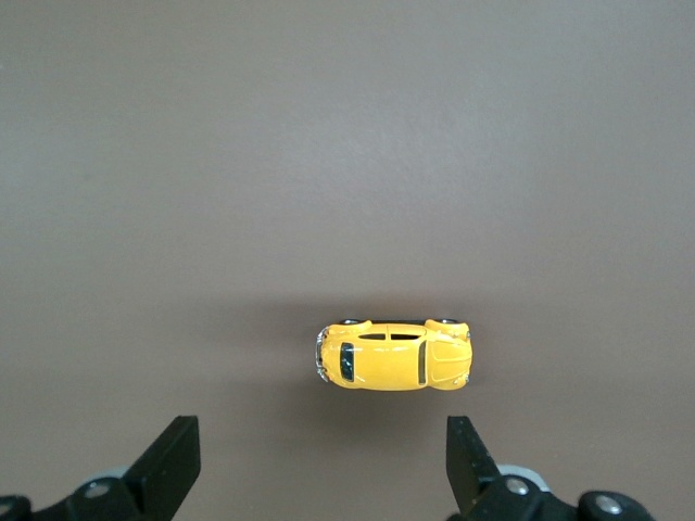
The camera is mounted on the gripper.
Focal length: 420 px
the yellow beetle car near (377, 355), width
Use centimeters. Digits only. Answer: 4.8
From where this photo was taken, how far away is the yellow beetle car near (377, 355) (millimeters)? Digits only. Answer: 280
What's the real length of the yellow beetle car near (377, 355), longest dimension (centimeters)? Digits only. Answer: 10.9
